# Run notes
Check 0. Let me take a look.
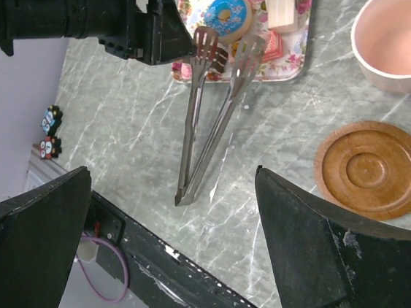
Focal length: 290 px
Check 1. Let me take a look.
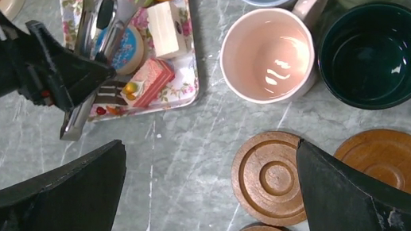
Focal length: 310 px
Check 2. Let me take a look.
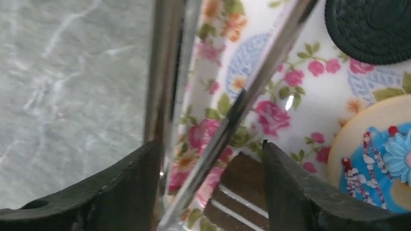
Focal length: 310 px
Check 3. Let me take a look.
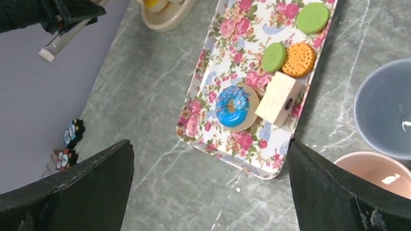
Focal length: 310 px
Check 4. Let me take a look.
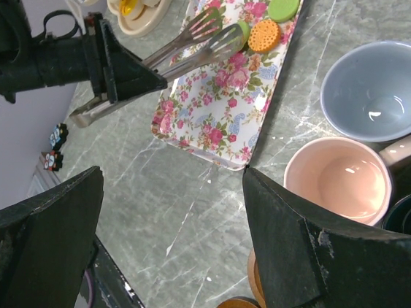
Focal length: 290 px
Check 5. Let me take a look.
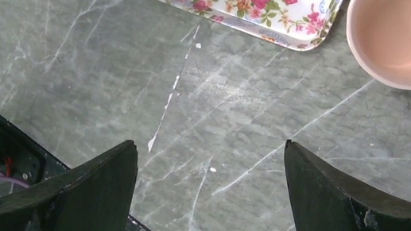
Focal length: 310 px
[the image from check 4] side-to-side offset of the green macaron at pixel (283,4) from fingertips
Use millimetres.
Roughly 144 millimetres to the right for the green macaron at pixel (283,4).
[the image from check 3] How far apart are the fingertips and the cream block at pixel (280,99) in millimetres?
Looks like 272 millimetres.
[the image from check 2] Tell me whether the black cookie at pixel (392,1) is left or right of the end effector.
The answer is right.
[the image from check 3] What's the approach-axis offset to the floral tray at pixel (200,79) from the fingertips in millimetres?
Roughly 306 millimetres ahead of the tips.
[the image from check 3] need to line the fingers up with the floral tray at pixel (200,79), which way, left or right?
It's left for the floral tray at pixel (200,79).
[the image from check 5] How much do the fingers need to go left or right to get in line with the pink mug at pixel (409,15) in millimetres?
It's 161 millimetres to the right.
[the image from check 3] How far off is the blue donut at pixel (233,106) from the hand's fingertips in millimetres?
Approximately 304 millimetres.
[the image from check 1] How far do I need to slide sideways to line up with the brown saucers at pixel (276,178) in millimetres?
Something like 68 millimetres to the right.
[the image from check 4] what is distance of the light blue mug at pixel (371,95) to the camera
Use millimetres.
Depth: 286 millimetres.
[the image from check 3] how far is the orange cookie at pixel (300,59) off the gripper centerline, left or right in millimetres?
I'd say 110 millimetres to the right.
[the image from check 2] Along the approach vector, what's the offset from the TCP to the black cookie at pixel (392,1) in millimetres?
Estimated 26 millimetres.
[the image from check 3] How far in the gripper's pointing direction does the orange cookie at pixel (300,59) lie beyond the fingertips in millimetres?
Looks like 239 millimetres.
